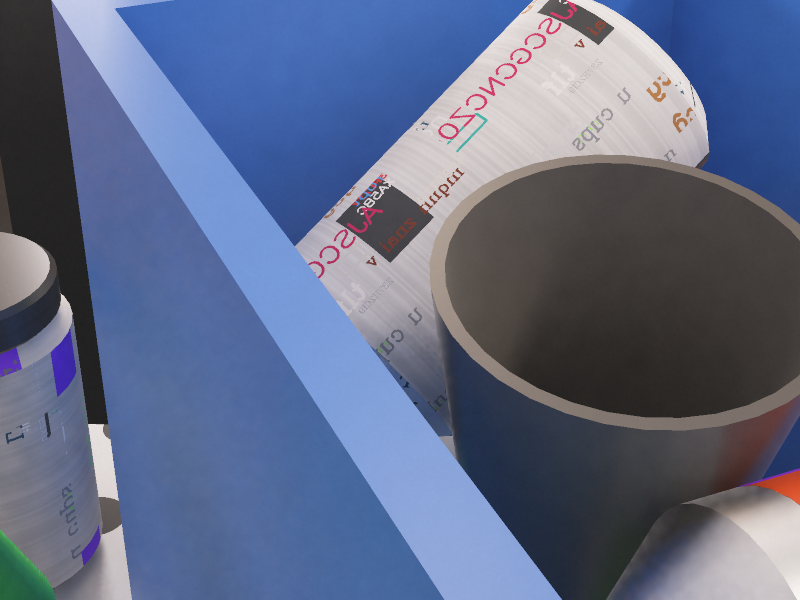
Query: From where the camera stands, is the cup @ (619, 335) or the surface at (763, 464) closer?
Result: The surface at (763, 464)
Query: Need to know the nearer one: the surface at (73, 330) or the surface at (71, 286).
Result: The surface at (73, 330)
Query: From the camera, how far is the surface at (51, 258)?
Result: 0.478 m
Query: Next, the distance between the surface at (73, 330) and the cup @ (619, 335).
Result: 0.219 m
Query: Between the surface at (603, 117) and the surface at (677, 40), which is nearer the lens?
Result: The surface at (603, 117)
